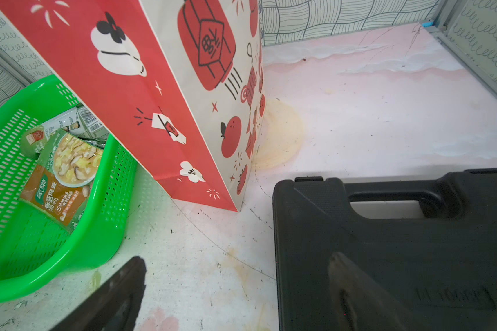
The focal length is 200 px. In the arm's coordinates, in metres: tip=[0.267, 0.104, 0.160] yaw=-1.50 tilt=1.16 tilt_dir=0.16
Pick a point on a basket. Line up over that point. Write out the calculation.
Basket: at (17, 249)
Where the gripper would land: (261, 298)
Offset right in the picture ≈ -0.357 m
Offset up in the picture ≈ 0.056 m
Picture right, in the arm's axes = (cos(yaw), sin(yaw)) = (cos(-1.50), sin(-1.50)) = (0.071, -0.997)
Picture up, in the arm's axes = (-sin(yaw), cos(yaw)) = (0.997, 0.071)
Move = offset right * picture right + offset up * picture up = -0.357 * (0.071, -0.997) + 0.056 * (0.997, 0.071) = (0.030, 0.360) m
Goal = tip + move = (0.267, 0.104) + (0.030, 0.360) = (0.297, 0.464) m
Distance to move = sqrt(0.030^2 + 0.360^2) = 0.361 m
Already lined up (within 0.02 m)? 0.361 >= 0.02, so no
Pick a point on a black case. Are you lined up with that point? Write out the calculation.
Black case: at (441, 260)
Where the gripper would land: (261, 298)
Offset right in the picture ≈ 0.140 m
Offset up in the picture ≈ 0.015 m
Picture right, in the arm's axes = (cos(yaw), sin(yaw)) = (cos(-1.50), sin(-1.50)) = (0.071, -0.997)
Picture up, in the arm's axes = (-sin(yaw), cos(yaw)) = (0.997, 0.071)
Move = offset right * picture right + offset up * picture up = 0.140 * (0.071, -0.997) + 0.015 * (0.997, 0.071) = (0.025, -0.139) m
Goal = tip + move = (0.267, 0.104) + (0.025, -0.139) = (0.292, -0.035) m
Distance to move = sqrt(0.025^2 + (-0.139)^2) = 0.141 m
Lined up (within 0.02 m)? 0.141 >= 0.02, so no
